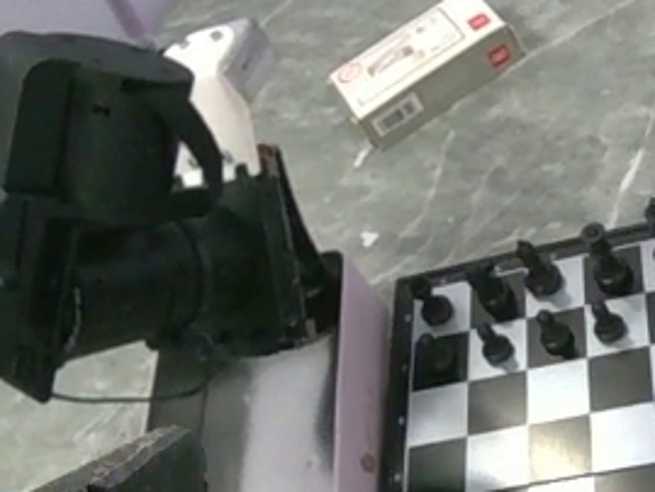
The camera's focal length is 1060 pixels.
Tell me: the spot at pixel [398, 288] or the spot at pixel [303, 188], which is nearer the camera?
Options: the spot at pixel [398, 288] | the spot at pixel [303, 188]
the spot at pixel [398, 288]
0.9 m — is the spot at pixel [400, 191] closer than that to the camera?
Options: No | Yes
Yes
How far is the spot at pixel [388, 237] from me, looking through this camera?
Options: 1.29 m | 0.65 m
0.65 m
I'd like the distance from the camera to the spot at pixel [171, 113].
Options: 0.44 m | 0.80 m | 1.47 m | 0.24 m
0.44 m
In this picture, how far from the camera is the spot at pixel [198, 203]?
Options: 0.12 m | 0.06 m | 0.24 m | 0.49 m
0.49 m
